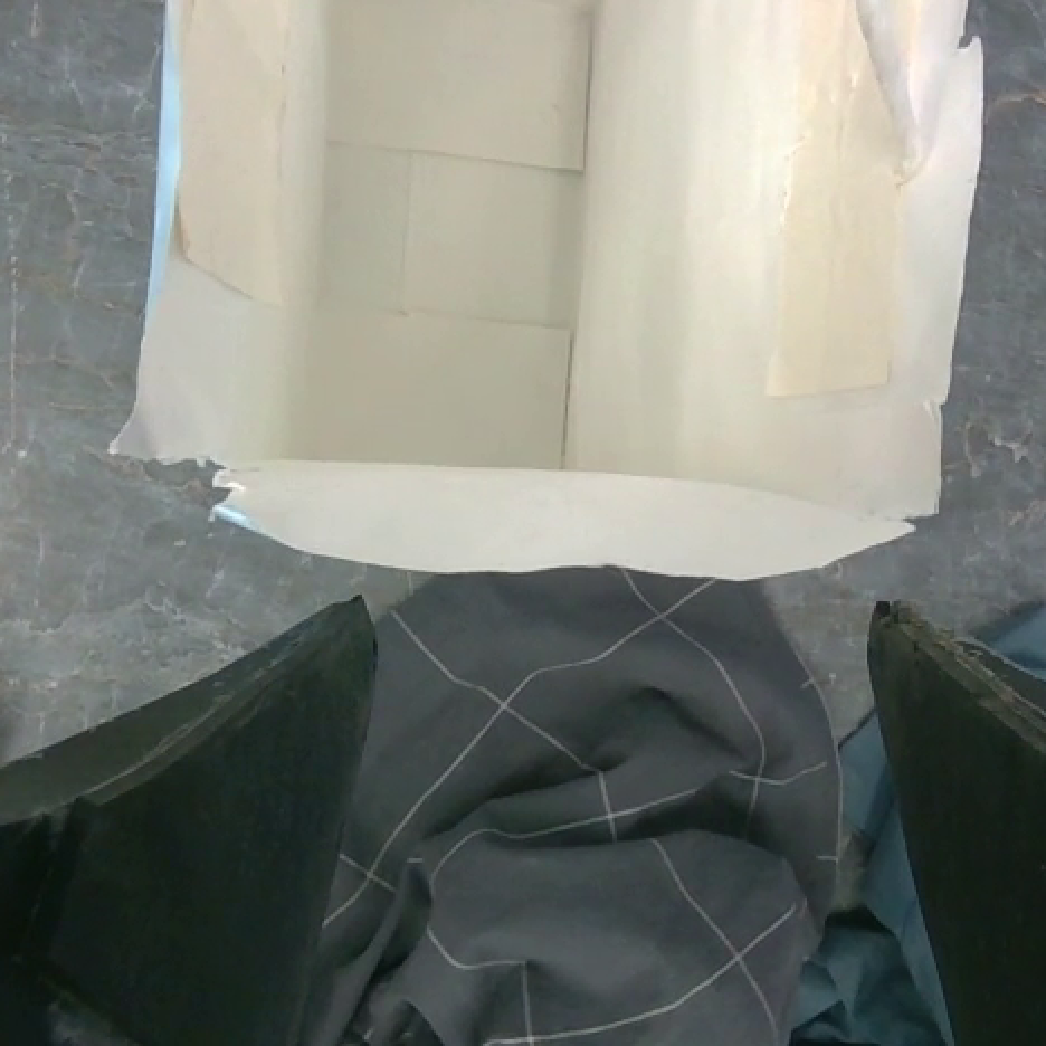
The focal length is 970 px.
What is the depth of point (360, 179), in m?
0.387
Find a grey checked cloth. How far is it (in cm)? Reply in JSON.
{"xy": [591, 854], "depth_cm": 35.1}
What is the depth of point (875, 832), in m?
0.449
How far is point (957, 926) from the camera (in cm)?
11.0
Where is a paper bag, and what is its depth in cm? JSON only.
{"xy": [566, 202], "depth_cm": 41.0}
